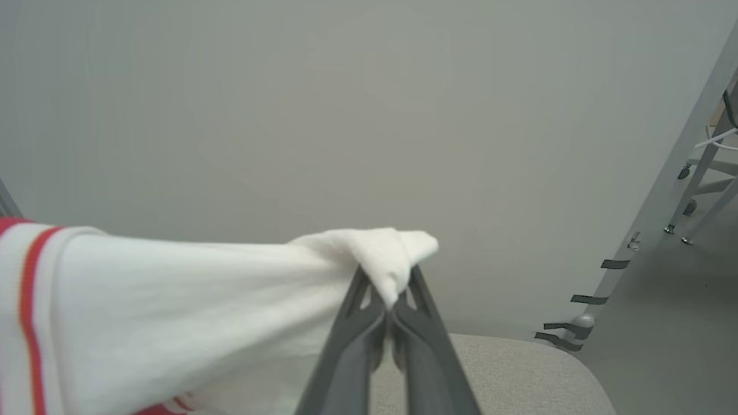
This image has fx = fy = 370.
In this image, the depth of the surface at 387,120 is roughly 548 mm.
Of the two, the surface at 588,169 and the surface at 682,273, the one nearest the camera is the surface at 588,169.
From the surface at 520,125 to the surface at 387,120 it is 189 mm.
